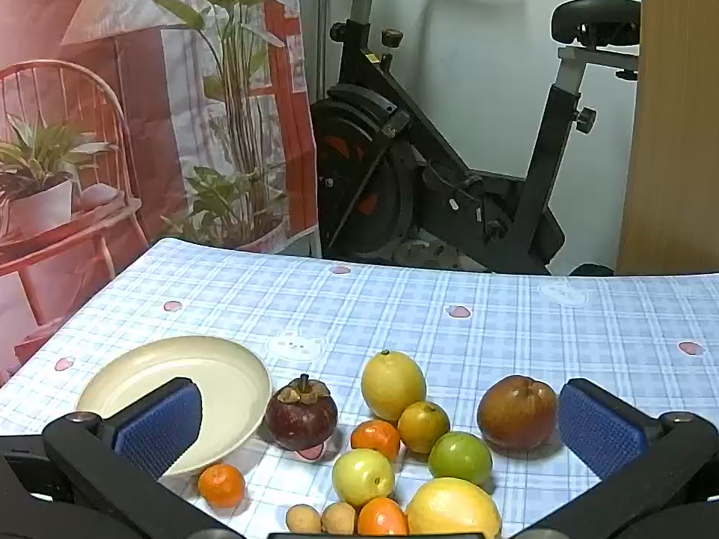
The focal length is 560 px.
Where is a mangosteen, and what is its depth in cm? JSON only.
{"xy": [301, 414], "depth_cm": 43.1}
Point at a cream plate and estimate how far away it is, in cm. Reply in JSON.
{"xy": [230, 378], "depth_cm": 53.1}
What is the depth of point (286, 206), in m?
1.442
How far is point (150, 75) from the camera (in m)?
1.057
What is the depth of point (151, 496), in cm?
6.4
